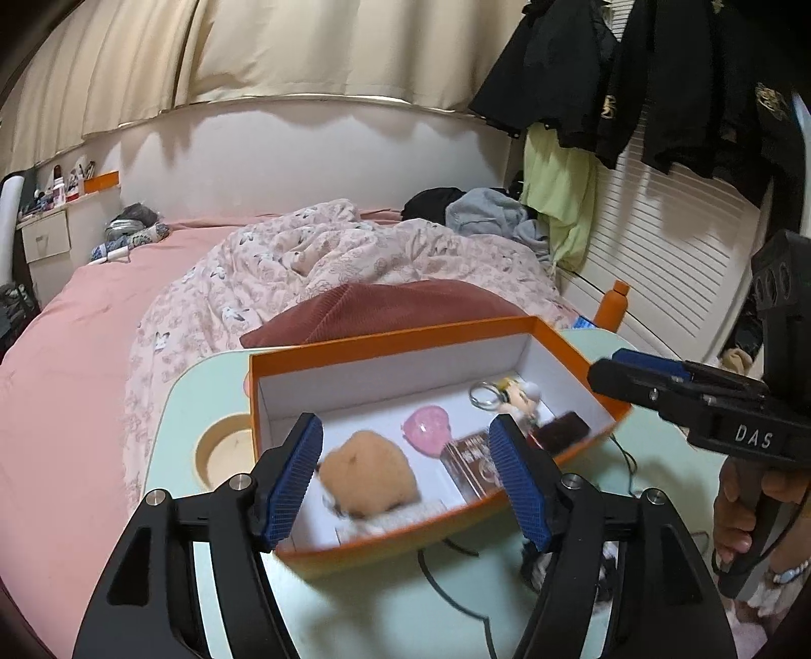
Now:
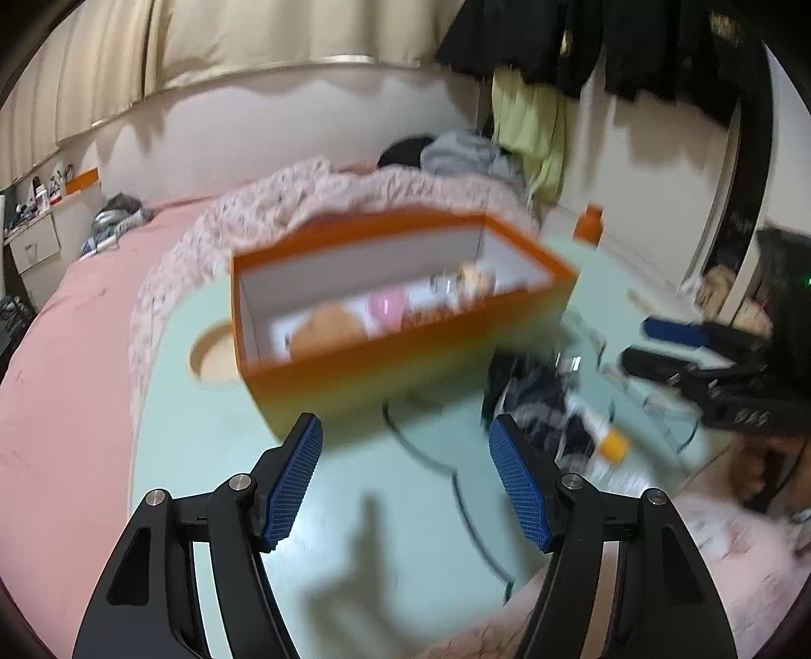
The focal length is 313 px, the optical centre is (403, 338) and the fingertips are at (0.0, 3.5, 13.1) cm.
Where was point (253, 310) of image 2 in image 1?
[272, 417]
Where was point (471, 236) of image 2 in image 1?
[514, 343]
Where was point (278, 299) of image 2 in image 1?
[300, 404]
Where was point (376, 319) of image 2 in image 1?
[415, 449]
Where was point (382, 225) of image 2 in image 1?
[421, 331]
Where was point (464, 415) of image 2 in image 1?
[500, 562]
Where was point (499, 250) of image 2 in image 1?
[543, 361]
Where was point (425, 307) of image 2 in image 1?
[467, 438]
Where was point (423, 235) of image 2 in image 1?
[464, 342]
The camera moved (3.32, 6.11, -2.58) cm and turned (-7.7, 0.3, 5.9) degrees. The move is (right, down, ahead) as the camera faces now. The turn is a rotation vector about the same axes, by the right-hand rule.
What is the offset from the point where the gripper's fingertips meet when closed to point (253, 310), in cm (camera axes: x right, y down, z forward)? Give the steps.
Same point in image 1: (272, 417)
Lens distortion: too large to triangulate
Depth by eye ≈ 24.4 cm
Right of the camera ≈ -12.8 cm
Down from the camera ≈ -2.4 cm
From the fingertips = (right, down, depth) - fingertips = (-12.8, -2.4, 24.4) - (0.0, 3.5, 13.1) = (-12.8, -5.9, 11.3) cm
Between the fingers? no
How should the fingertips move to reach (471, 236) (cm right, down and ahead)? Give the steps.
Same point in image 1: (514, 343)
Lens distortion: too large to triangulate
Depth by eye ≈ 30.3 cm
Right of the camera ≈ 6.9 cm
Down from the camera ≈ -10.4 cm
From the fingertips = (right, down, depth) - fingertips = (6.9, -10.4, 30.3) - (0.0, 3.5, 13.1) = (6.9, -13.9, 17.2) cm
Between the fingers? no
